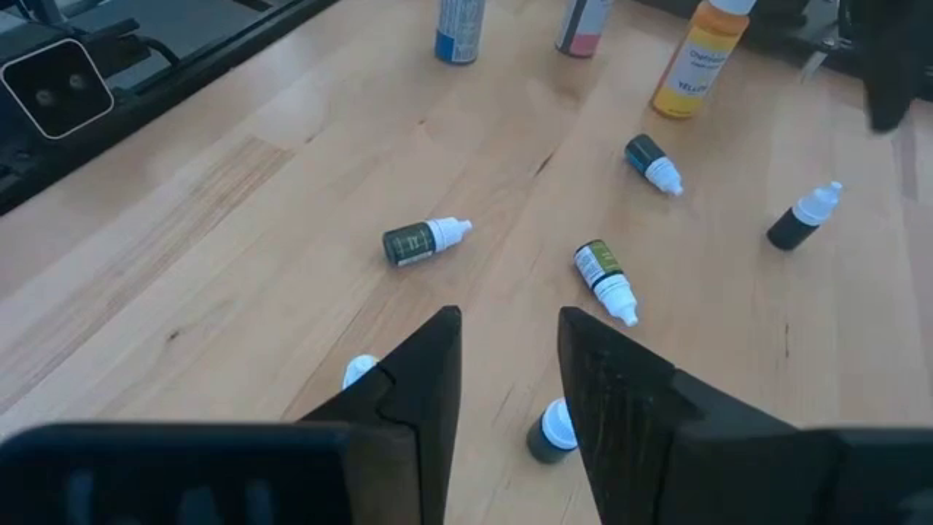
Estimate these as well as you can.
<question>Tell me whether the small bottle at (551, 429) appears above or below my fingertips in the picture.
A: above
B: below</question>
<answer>B</answer>
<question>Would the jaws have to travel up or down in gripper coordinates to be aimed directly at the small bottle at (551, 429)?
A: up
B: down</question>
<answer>B</answer>
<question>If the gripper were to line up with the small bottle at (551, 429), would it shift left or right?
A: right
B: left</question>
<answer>A</answer>
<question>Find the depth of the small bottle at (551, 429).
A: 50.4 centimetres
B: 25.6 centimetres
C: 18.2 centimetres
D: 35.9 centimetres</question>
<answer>C</answer>
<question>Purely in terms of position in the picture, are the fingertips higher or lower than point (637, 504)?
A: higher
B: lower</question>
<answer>A</answer>
